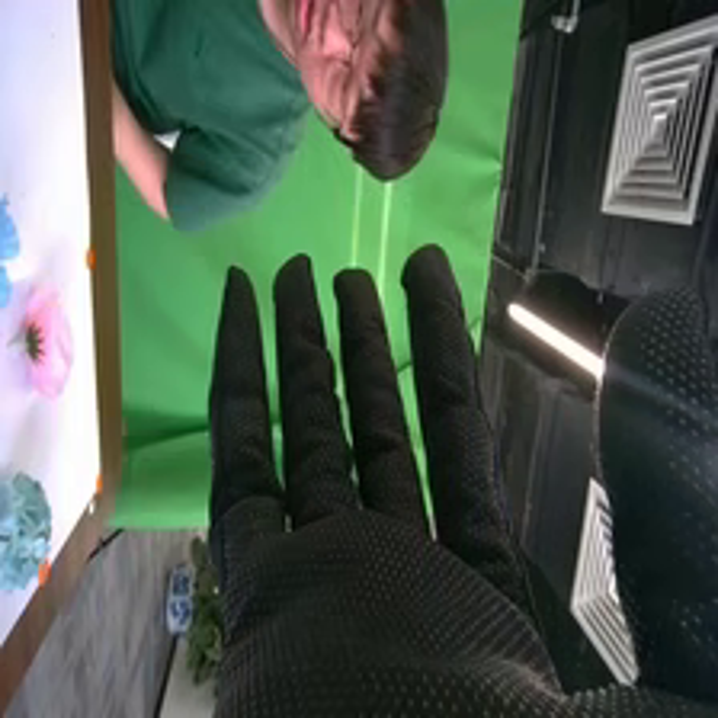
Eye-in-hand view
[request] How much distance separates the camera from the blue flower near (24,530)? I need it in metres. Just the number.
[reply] 0.243
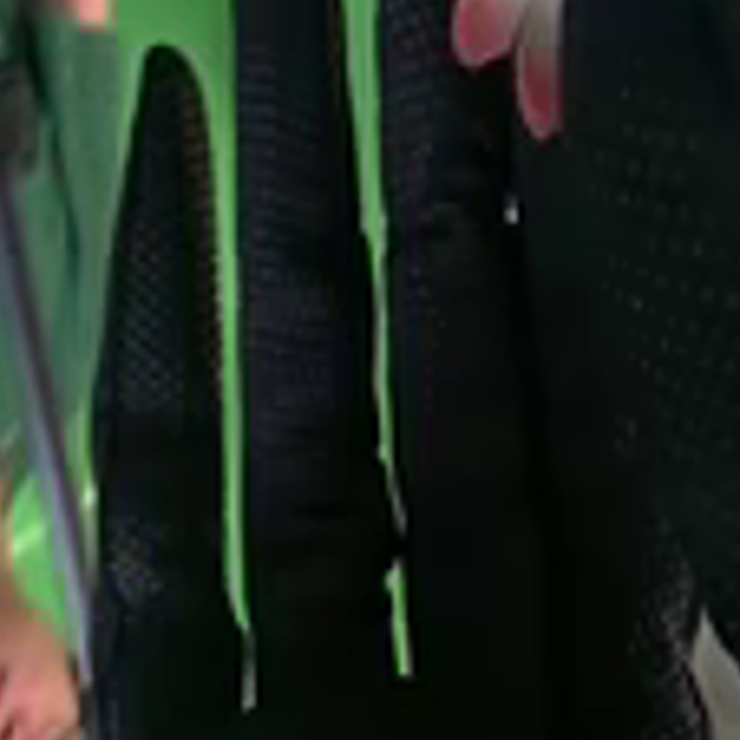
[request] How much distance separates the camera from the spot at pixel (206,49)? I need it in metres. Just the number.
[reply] 1.228
